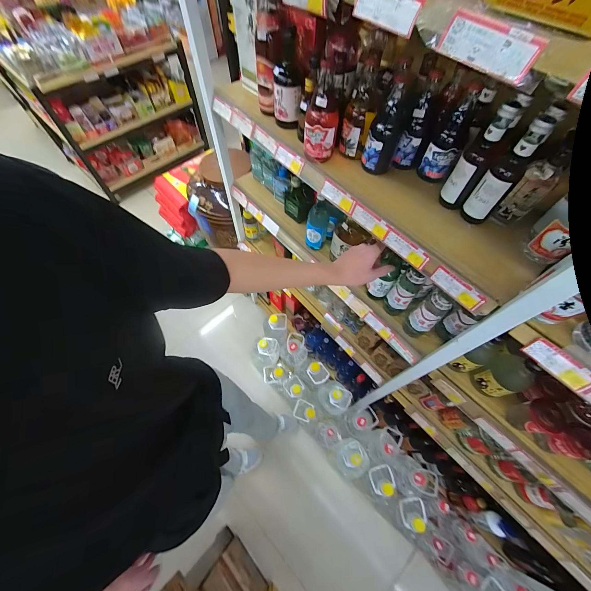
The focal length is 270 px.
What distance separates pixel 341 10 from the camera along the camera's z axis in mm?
491

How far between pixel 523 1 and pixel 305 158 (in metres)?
0.407

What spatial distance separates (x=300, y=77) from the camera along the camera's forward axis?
0.588m

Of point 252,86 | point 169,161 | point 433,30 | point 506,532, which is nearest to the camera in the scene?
point 433,30

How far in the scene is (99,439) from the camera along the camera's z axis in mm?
375

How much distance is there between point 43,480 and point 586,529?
3.879 feet

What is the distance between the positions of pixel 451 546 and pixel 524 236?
124.9cm

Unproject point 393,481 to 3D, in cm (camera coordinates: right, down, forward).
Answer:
(39.1, 74.7, 108.2)

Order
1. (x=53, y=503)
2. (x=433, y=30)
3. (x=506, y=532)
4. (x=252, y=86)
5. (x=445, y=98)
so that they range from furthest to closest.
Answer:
(x=506, y=532) → (x=252, y=86) → (x=445, y=98) → (x=53, y=503) → (x=433, y=30)

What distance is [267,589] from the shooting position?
1.099 m

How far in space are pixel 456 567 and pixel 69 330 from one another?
4.974 ft

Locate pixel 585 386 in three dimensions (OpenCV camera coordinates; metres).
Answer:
(0.435, 0.137, 0.405)

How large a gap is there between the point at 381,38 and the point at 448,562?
1.733 m

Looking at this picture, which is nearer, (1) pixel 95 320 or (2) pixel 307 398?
(1) pixel 95 320

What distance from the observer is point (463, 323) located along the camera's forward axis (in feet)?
2.098

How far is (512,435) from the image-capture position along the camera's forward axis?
0.626m

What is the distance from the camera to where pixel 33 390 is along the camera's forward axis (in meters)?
0.353

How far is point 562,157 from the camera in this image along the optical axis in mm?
413

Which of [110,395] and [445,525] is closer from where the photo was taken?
[110,395]

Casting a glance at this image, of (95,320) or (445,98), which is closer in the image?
(95,320)

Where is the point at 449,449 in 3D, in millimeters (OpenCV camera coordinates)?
(501, 502, 877)

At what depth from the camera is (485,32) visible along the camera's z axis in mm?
270

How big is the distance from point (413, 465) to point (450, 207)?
116.9 centimetres
